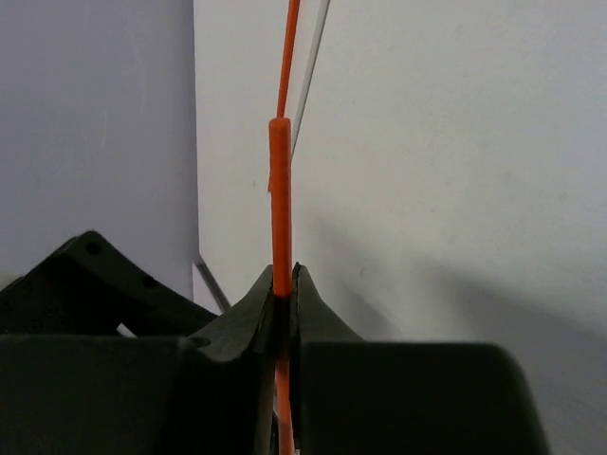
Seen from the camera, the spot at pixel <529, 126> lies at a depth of 0.15m.
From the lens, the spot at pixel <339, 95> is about 0.26m away.
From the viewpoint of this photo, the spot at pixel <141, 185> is 0.64m away.
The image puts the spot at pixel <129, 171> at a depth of 0.62m.
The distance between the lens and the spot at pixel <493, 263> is 0.17m.
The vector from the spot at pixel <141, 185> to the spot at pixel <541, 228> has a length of 0.62m.
